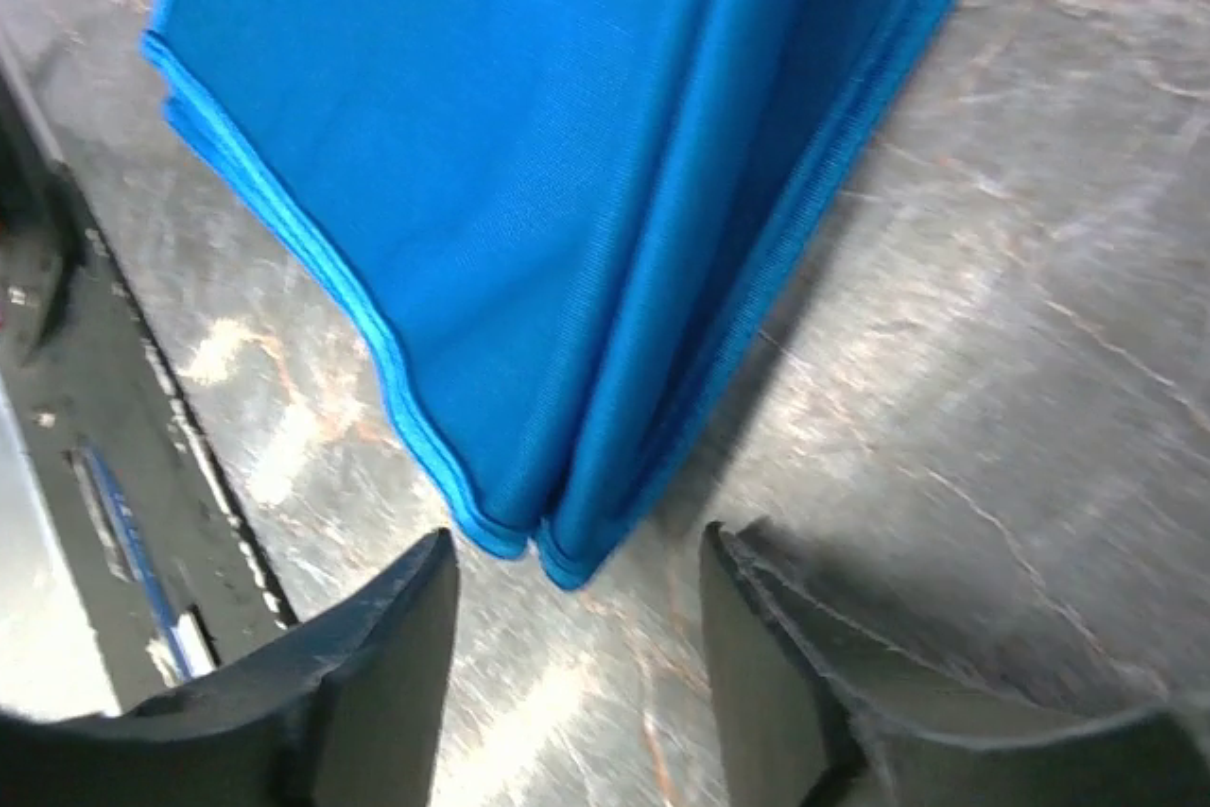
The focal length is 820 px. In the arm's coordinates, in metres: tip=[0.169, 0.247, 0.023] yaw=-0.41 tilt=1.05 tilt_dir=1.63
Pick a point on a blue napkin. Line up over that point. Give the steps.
Blue napkin: at (543, 171)
Going straight down, the gripper lands at: (599, 545)
Gap right in the picture ≈ -0.022 m
Gap up in the picture ≈ 0.078 m
Picture right, in the arm's axes = (cos(yaw), sin(yaw)) = (cos(-0.41), sin(-0.41)) = (0.917, -0.399)
Picture up, in the arm's axes = (-sin(yaw), cos(yaw)) = (0.399, 0.917)
Move = gap right × picture right + gap up × picture up = -0.022 × (0.917, -0.399) + 0.078 × (0.399, 0.917) = (0.011, 0.080) m
Goal = tip + move = (0.169, 0.247) + (0.011, 0.080) = (0.180, 0.327) m
Distance to move = √(0.011² + 0.080²) = 0.081 m
Lined up to begin with (within 0.02 m)? 0.081 ≥ 0.02, so no
